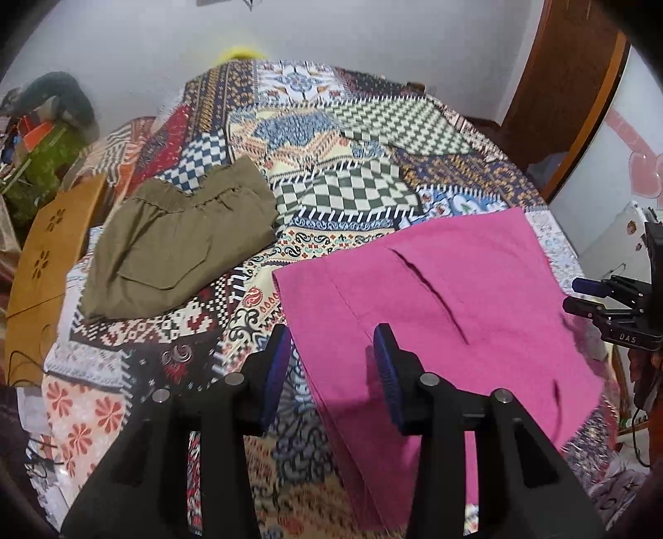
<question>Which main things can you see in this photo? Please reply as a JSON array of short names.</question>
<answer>["patterned bedspread", "olive garment", "pink garment", "black gripper fingers", "wooden door", "pale wall", "heart decoration"]</answer>
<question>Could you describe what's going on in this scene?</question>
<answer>A bed with a busy patchwork-style cover has an olive garment and a bright pink one spread on it. Black gripper fingers reach in from the bottom edge, and another gripper-like device is partly visible at the right. Behind the bed are a pale wall and a brown door, with assorted belongings piled at the left.</answer>
<question>Which is further off, the point at (304, 285) or the point at (280, 147)?</question>
<answer>point at (280, 147)</answer>
<question>Which is closest to the camera between the pink pants at (435, 299) and the folded olive garment at (174, 245)?</question>
<answer>pink pants</answer>
<question>Please report the distance between the lens and the point at (342, 307). [millimeters] Roughly is fine. Number only.</question>
<answer>168</answer>
<question>What's the distance from my viewpoint to the patchwork bedspread at (340, 199), in millimeters? Roughly is fine. Number only.</question>
<answer>259</answer>
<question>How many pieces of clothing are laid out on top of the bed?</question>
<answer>There are two pieces of clothing laid out on the bed.</answer>
